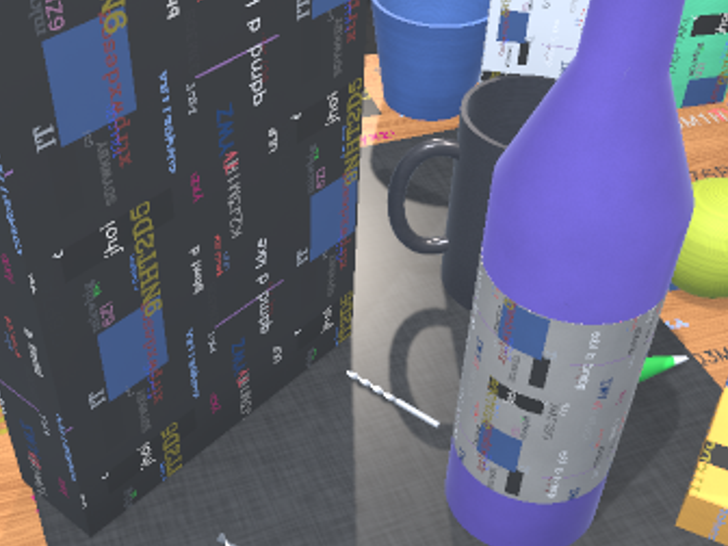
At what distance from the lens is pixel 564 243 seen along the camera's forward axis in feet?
1.258

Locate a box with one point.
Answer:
(144, 109)

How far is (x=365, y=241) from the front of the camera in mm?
678

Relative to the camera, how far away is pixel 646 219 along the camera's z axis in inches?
14.98

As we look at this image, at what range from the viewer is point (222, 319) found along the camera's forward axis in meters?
0.503

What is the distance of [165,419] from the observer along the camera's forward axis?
502 millimetres

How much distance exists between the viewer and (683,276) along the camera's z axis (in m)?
0.625
